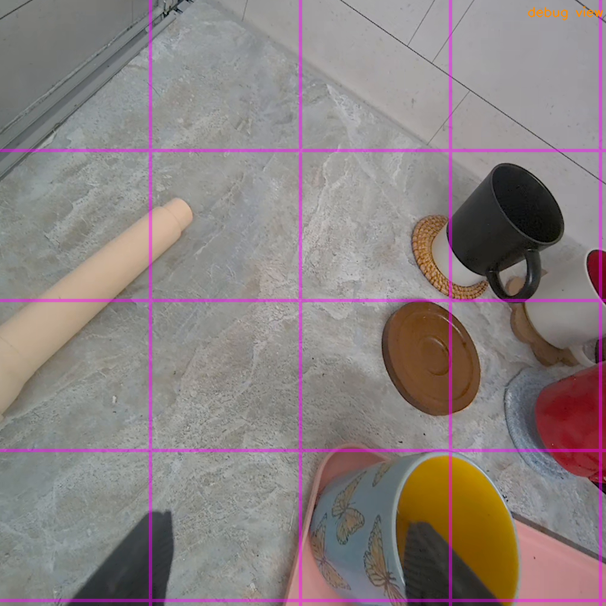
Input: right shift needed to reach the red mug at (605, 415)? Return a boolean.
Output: True
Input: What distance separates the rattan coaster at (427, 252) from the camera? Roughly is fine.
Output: 18 inches
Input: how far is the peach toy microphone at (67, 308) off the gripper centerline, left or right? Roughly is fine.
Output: 6 inches to the left
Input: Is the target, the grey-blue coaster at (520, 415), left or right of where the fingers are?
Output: Right
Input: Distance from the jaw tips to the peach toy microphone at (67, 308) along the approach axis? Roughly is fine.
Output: 8 inches
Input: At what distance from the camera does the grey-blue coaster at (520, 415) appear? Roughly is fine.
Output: 17 inches
